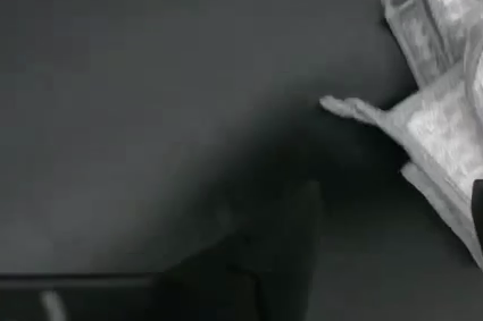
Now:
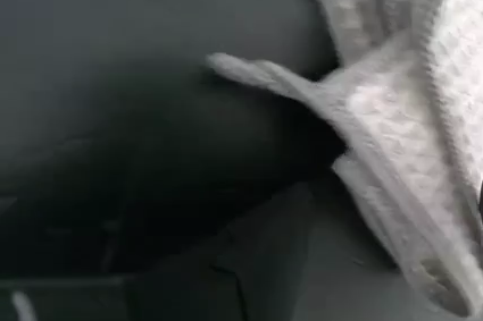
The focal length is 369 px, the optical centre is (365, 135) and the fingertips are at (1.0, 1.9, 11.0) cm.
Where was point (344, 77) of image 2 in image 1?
[407, 106]
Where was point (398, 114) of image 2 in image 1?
[449, 133]
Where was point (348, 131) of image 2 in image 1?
[409, 146]
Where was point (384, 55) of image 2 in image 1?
[441, 85]
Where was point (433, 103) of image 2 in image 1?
[480, 124]
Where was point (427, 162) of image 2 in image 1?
[475, 169]
